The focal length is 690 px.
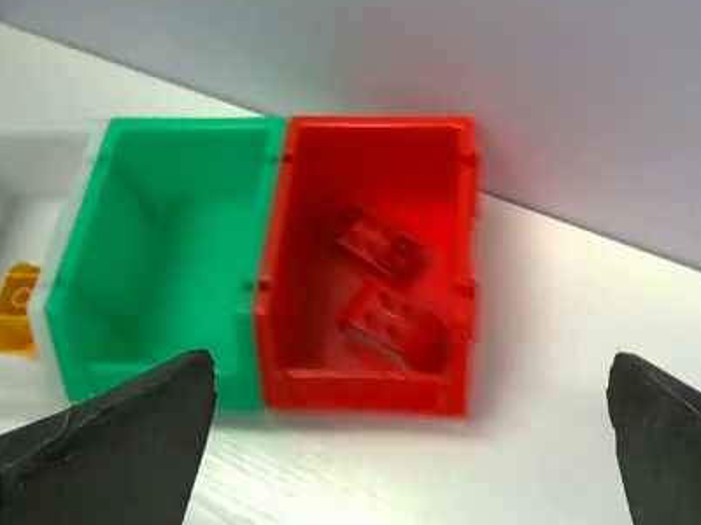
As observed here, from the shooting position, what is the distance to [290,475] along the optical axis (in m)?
0.418

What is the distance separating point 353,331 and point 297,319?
0.036 metres

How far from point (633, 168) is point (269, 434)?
0.900ft

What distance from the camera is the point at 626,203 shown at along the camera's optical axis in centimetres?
42.2

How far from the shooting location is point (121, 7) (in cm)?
54.5

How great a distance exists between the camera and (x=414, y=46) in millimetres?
407

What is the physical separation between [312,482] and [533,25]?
0.286 metres

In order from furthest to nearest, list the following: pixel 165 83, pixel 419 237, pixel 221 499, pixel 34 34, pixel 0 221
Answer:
pixel 34 34
pixel 165 83
pixel 0 221
pixel 419 237
pixel 221 499

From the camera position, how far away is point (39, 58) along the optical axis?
646 millimetres

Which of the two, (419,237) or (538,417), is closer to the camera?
(538,417)

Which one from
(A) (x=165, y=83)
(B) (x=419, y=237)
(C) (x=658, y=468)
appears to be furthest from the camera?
(A) (x=165, y=83)

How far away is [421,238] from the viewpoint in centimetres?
47.5

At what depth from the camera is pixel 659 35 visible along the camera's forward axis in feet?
1.013

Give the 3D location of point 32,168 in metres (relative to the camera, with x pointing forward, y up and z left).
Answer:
(0.526, 0.067, 0.227)

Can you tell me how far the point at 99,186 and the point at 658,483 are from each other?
40.8cm

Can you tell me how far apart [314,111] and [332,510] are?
0.286 metres

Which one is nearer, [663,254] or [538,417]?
[538,417]

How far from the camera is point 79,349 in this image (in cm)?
42.5

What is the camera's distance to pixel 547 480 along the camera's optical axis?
387 mm

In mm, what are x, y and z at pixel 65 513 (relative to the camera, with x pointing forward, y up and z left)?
(96, -34, 38)

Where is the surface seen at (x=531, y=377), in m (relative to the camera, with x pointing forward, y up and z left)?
(0.419, -0.072, -0.114)

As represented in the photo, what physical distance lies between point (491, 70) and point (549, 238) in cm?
13.4

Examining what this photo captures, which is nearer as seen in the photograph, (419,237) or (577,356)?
(577,356)
